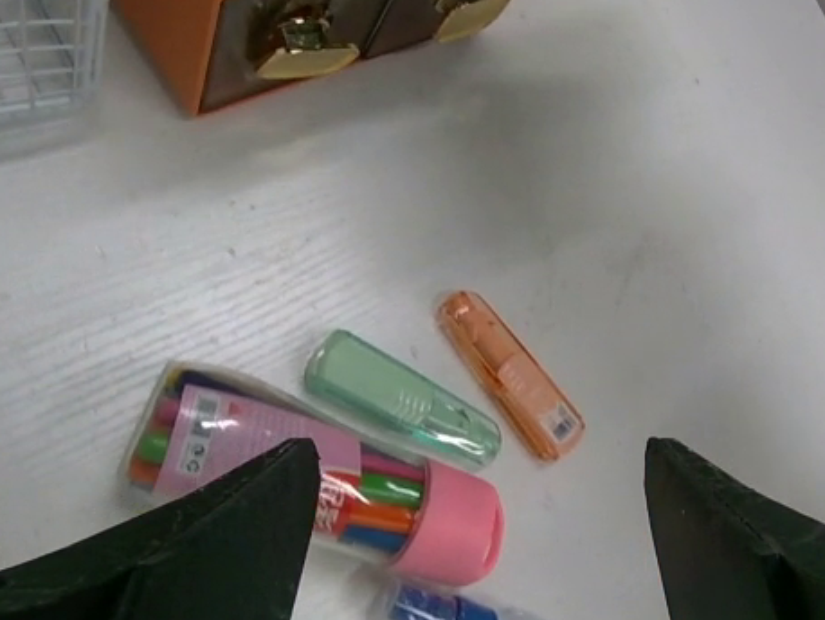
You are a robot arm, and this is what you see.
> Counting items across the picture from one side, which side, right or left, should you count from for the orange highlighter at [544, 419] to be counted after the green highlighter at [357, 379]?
left
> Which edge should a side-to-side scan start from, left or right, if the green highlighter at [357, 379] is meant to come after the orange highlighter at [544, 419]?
right
